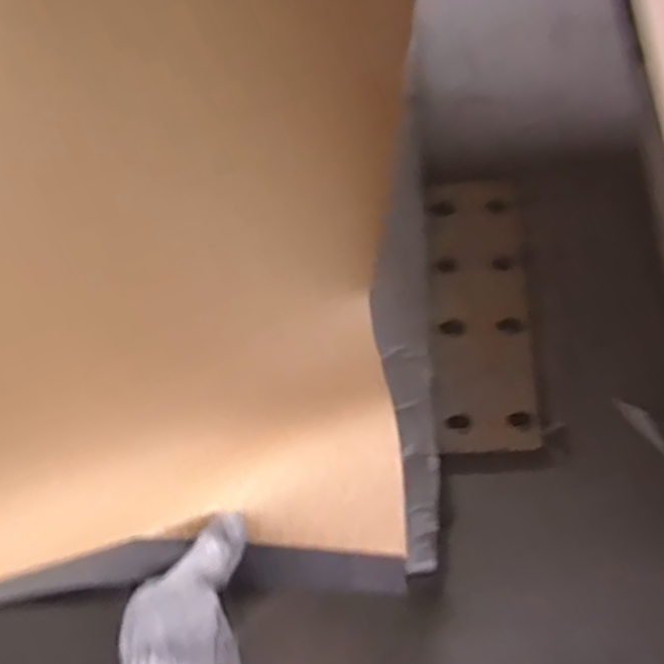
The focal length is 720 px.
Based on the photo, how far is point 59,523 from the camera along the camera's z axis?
660mm

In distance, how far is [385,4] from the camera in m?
0.69

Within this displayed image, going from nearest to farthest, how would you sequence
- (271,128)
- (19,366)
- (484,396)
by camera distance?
1. (19,366)
2. (271,128)
3. (484,396)

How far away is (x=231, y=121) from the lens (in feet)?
2.40

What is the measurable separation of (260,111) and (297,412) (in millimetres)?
314

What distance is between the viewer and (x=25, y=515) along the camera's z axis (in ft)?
2.11

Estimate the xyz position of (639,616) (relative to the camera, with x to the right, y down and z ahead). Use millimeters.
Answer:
(351, 323, 794)

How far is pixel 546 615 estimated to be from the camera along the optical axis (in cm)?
81.1

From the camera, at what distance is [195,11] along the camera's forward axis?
70.6cm

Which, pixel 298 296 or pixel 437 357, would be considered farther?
pixel 437 357

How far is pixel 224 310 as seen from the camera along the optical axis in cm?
75.9

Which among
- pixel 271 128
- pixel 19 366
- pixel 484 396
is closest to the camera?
pixel 19 366

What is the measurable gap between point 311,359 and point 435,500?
22.8 centimetres

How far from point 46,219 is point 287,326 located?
250 millimetres

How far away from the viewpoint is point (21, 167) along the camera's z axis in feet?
2.21

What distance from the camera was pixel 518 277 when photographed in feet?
3.02

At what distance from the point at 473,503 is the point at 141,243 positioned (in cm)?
47.4

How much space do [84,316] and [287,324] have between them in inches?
7.79

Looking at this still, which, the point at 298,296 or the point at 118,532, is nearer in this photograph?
the point at 118,532

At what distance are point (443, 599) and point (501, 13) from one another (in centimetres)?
84.7

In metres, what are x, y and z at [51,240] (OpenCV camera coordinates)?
(-0.254, -0.084, 0.689)

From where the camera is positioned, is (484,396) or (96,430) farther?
(484,396)

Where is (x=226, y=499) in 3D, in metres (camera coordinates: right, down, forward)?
(-0.104, 0.171, 0.753)
